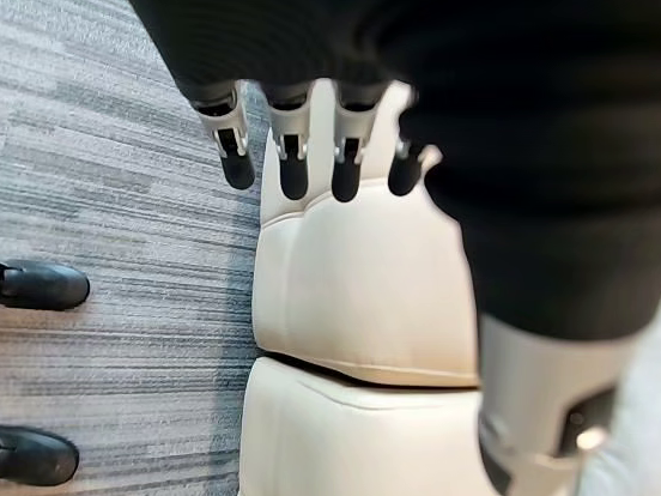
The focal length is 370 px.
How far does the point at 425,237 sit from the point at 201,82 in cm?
30.2

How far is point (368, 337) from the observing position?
0.377 meters

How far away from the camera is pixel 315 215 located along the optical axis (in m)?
0.472

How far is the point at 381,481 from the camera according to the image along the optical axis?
0.348 meters

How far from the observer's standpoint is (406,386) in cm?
37.5

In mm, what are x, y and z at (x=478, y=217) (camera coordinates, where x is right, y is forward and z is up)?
(25, 62, 5)

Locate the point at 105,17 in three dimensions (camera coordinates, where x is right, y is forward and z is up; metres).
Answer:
(-0.346, 0.608, 0.357)

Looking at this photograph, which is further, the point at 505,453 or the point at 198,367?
the point at 198,367

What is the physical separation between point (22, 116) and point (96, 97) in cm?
9.8

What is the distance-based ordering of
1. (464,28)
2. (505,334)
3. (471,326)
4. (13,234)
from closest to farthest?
1. (464,28)
2. (505,334)
3. (471,326)
4. (13,234)

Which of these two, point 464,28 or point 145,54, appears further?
point 145,54

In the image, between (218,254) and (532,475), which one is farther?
(218,254)

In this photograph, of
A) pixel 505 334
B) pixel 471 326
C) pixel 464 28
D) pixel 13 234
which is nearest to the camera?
pixel 464 28

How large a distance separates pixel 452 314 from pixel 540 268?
1.060ft

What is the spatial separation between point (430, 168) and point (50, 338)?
0.638m

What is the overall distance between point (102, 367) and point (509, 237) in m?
0.647

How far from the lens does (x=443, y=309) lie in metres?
0.363

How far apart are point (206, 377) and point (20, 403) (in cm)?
23.6

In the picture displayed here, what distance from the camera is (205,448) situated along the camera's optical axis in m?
0.624

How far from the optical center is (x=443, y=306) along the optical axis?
0.363 m

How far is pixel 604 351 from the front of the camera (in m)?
0.062

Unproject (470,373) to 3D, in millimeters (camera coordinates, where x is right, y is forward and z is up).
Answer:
(142, 375, -127)

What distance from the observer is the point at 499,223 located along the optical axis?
0.060 m
